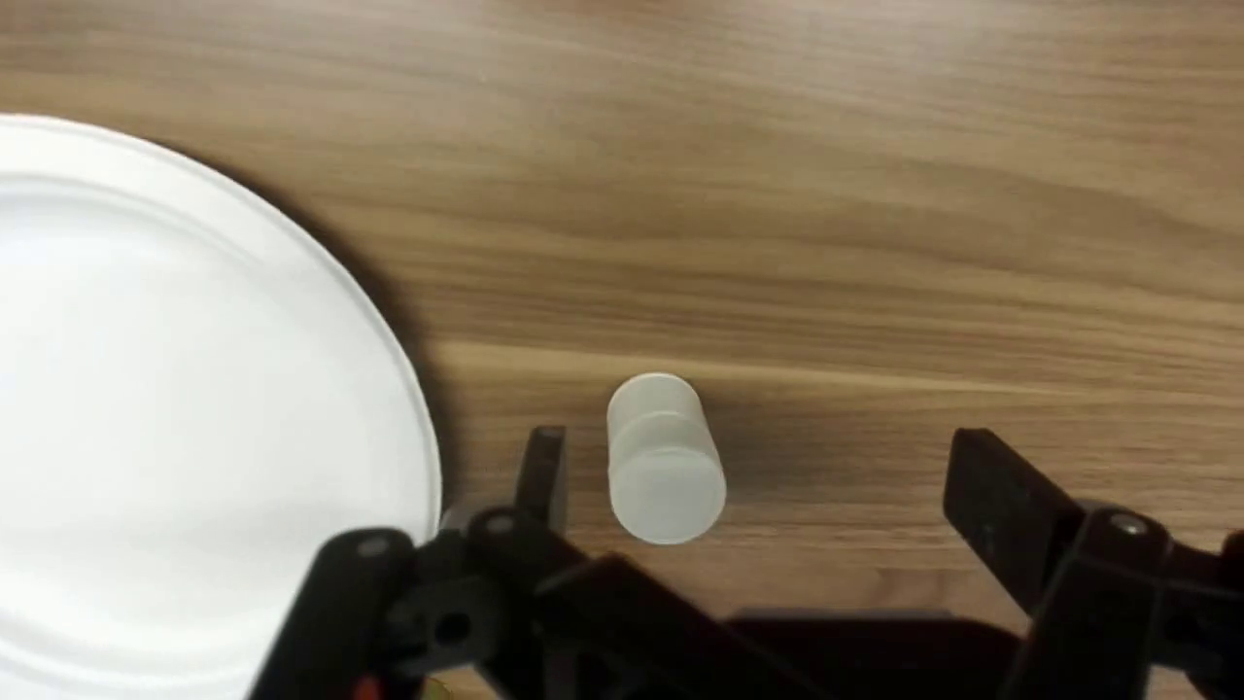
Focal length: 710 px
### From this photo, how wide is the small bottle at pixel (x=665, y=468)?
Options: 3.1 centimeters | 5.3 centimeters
3.1 centimeters

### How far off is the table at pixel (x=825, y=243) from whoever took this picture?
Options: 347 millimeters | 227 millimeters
227 millimeters

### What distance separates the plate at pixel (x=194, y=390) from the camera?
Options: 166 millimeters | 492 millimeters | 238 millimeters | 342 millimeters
238 millimeters

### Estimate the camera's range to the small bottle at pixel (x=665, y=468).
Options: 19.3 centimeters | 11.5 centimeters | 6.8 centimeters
19.3 centimeters

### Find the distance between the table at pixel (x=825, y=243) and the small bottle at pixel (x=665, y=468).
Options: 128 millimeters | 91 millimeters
91 millimeters

